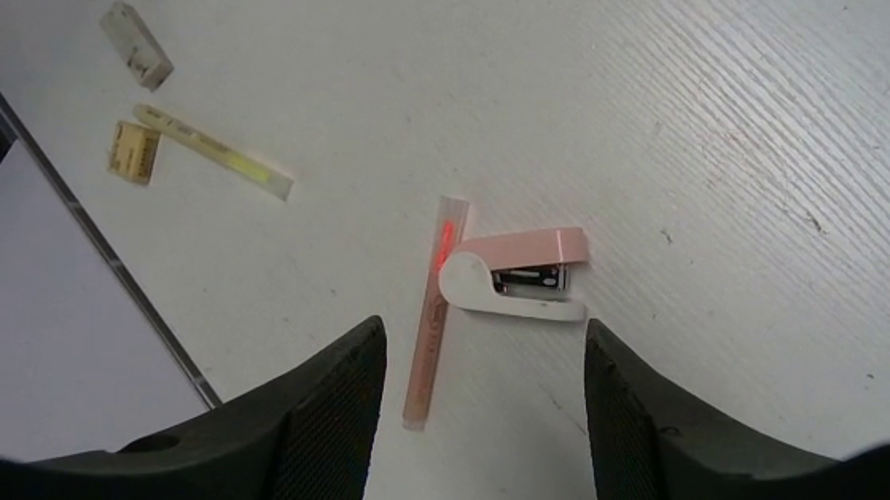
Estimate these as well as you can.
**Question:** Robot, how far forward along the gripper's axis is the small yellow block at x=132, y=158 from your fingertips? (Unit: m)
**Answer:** 0.198

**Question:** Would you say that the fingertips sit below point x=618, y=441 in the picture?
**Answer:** no

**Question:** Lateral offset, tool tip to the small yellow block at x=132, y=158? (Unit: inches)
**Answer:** left 8.7

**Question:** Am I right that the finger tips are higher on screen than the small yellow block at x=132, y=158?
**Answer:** no

